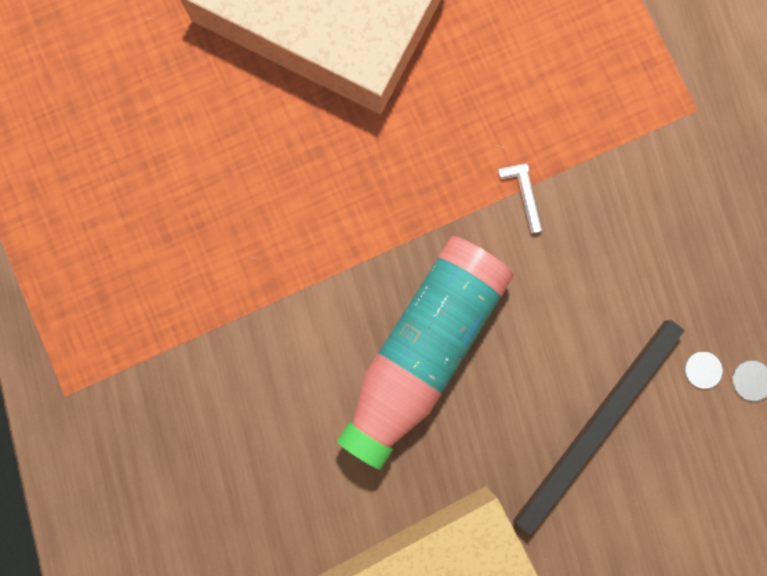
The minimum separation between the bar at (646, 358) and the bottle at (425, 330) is 7.9 cm.
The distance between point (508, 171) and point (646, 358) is 13.9 cm.
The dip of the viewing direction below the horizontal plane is 85 deg.
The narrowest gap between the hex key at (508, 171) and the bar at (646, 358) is 9.2 cm.
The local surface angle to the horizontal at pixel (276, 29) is 0 deg.
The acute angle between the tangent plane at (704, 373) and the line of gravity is 90 deg.
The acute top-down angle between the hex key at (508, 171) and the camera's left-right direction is 78 deg.
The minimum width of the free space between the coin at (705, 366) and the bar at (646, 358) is 1.5 cm.
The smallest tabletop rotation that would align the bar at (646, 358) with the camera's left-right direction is 51 deg.
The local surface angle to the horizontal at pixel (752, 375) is 0 deg.
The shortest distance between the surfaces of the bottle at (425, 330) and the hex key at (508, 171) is 3.2 cm.
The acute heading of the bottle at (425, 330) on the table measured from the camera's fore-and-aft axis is 28 deg.
